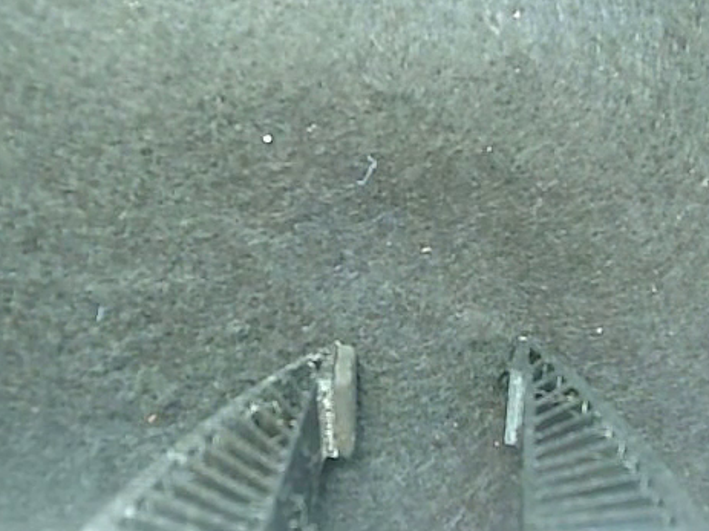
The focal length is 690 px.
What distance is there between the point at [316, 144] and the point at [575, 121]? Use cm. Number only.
5.1
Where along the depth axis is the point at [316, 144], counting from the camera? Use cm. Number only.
13.4
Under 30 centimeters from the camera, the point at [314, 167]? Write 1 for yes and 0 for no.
1
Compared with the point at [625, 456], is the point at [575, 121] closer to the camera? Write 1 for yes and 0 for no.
0
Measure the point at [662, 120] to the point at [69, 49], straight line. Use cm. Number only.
11.6
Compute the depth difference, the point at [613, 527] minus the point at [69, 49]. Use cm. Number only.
-4.4
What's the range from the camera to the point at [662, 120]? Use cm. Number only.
13.7
